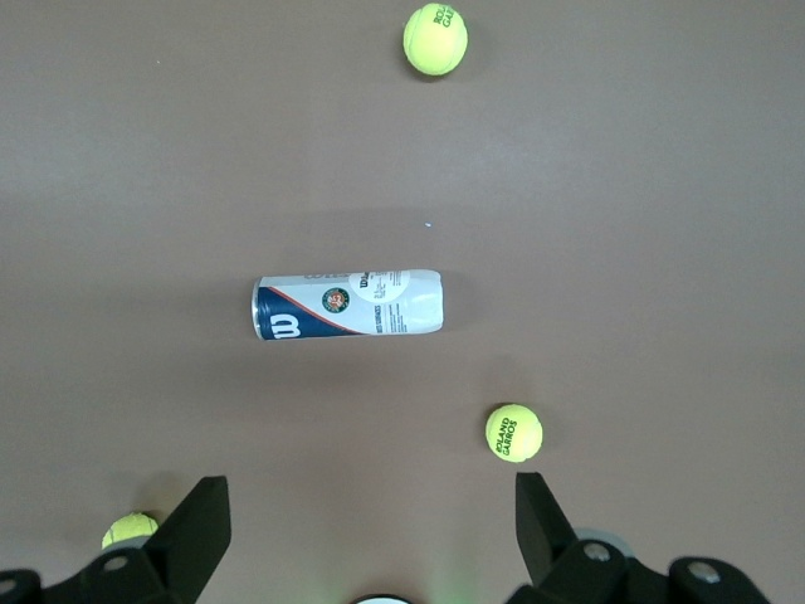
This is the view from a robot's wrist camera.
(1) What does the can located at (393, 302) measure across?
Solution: 7.0 centimetres
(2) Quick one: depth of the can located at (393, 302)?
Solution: 53.9 centimetres
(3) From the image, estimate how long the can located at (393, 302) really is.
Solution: 21.0 centimetres
